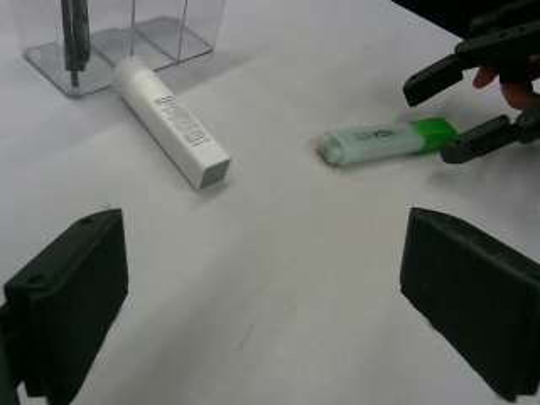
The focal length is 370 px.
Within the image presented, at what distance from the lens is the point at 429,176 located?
10.51 inches

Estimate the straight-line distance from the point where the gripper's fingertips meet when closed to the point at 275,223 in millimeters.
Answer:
84

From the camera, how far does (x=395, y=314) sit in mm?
185

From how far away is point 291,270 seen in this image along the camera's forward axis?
18.1 cm

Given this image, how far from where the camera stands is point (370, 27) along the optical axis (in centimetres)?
41.1

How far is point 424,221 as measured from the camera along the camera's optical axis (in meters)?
0.091

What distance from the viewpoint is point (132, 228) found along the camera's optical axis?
168mm

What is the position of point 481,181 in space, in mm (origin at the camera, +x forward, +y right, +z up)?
(284, 155, 16)

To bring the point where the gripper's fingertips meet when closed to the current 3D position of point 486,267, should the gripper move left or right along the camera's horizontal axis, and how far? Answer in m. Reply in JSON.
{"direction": "right", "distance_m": 0.043}

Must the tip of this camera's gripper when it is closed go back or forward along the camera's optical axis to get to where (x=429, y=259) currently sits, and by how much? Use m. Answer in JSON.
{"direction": "back", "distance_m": 0.024}

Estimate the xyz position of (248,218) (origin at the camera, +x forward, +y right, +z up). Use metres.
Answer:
(0.194, -0.012, -0.008)

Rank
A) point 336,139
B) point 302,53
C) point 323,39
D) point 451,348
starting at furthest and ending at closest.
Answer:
point 323,39, point 302,53, point 336,139, point 451,348

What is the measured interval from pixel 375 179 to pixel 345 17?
0.249 metres

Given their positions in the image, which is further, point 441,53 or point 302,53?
point 441,53

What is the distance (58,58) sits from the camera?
19.2 centimetres

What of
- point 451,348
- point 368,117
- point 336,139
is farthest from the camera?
point 368,117

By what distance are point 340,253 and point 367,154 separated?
78mm

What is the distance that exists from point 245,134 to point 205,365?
144 mm

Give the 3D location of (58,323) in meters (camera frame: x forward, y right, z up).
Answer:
(0.061, -0.037, -0.021)

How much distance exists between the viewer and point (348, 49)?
1.177ft

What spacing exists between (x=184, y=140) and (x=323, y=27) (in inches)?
10.17

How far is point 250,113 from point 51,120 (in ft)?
0.405

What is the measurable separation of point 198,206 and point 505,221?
0.684ft

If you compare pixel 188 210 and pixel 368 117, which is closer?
pixel 188 210

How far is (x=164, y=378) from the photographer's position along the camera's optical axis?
133 mm

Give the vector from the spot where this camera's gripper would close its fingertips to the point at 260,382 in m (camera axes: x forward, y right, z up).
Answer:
(0.030, -0.003, -0.063)
